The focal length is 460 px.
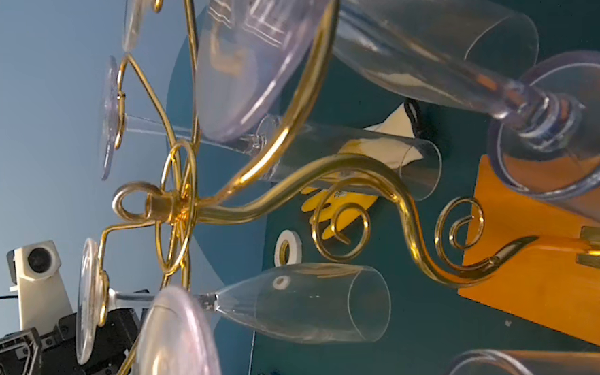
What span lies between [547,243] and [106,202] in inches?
25.77

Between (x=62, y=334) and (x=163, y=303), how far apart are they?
12.38 inches

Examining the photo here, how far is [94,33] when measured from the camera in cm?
75.6

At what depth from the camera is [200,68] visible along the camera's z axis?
13.6 centimetres

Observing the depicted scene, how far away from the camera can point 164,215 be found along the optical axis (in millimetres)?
195

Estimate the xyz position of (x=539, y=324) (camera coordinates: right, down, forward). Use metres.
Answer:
(0.185, 0.103, 0.394)

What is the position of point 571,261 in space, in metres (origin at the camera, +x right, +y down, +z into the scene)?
(0.189, 0.051, 0.363)

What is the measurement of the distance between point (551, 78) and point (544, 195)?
34mm

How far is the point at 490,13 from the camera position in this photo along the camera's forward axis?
10.16 inches

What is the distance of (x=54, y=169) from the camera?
0.724m

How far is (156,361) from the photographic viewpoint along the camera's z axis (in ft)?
0.386

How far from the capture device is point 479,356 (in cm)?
16.4

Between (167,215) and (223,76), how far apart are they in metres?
0.095

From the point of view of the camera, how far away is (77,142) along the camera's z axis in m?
0.744

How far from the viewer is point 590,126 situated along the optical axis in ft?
0.504

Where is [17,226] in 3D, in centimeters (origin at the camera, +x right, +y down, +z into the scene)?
(-47.4, 5.9, 69.6)
